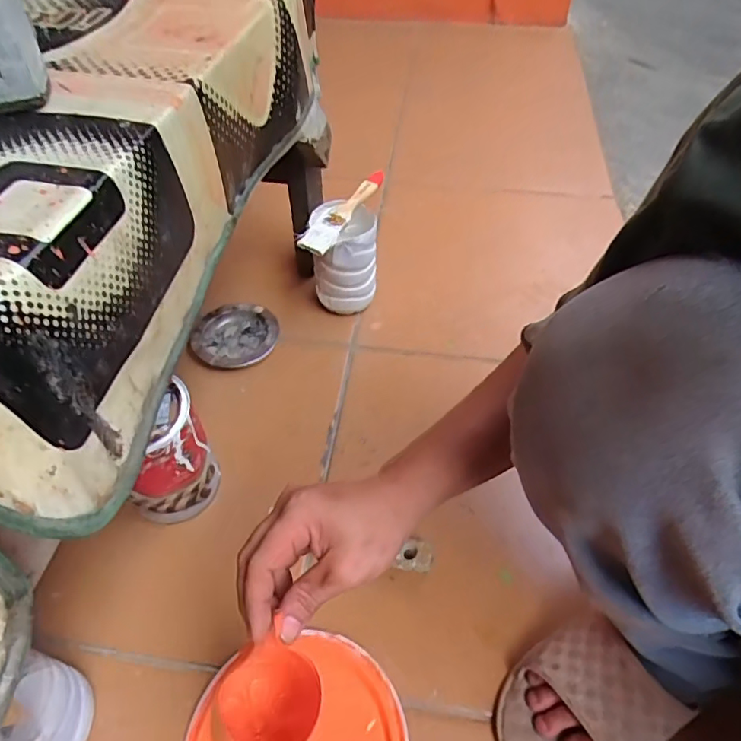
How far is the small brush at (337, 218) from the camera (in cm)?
67.7
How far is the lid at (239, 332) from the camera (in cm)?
71.4
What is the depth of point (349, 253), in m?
0.678
